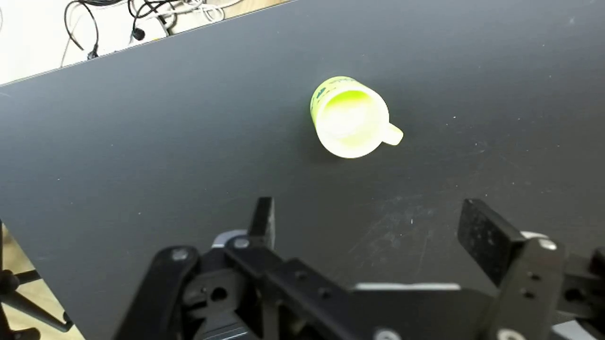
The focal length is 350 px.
1. How far from the surface at column 405, row 278 is the table at column 166, row 142? A rough figure will do.
About 47 cm.
2. How far from the surface at column 21, row 163 is the surface at column 560, row 128? A rough figure will do.
About 80 cm.
3. How far from the surface at column 131, row 165 is the surface at column 302, row 290? A rough figure will do.
About 49 cm.
4. How far from the surface at column 293, row 267 is the surface at column 508, row 73? A rough figure will do.
About 52 cm.
5. distance from camera to the surface at column 405, row 278? A rough figure will do.
About 63 cm.
6. Tell me if the table at column 166, row 142 is nearer to the camera than 120 cm. Return a boolean.
True
7. I want the depth gap: how far behind the surface at column 293, row 267 is the surface at column 131, row 165? A rough figure will do.
About 41 cm.
